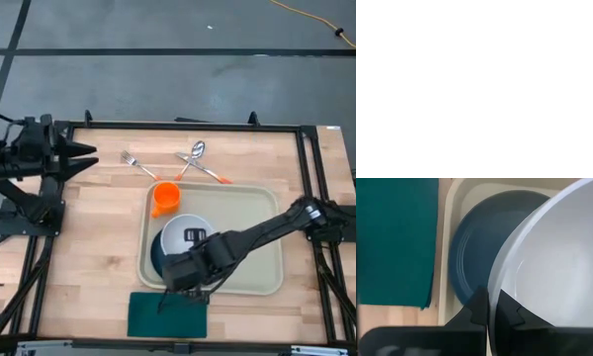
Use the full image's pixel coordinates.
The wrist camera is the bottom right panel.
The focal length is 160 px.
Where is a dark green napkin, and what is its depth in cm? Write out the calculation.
Location: (390, 237)
Endpoints: (356, 243), (435, 243)
Apparent size = 435 - 356 = 79 px
Actual size ~ 11.5 cm
Distance = focal length * actual size / apparent size = 160 * 11.5 / 79 = 23.3 cm
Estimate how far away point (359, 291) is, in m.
0.240
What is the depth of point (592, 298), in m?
0.133
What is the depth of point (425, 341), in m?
0.035
